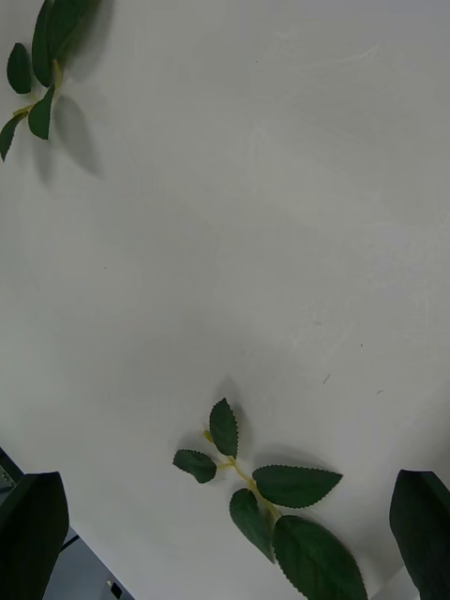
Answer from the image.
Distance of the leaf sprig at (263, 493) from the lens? About 24.5 cm from the camera.
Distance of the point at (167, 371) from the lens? About 27.8 cm from the camera.
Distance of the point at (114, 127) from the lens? About 26.0 cm from the camera.
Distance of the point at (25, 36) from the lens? About 29.1 cm from the camera.
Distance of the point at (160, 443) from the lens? About 29.8 cm from the camera.
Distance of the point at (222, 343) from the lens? About 24.6 cm from the camera.
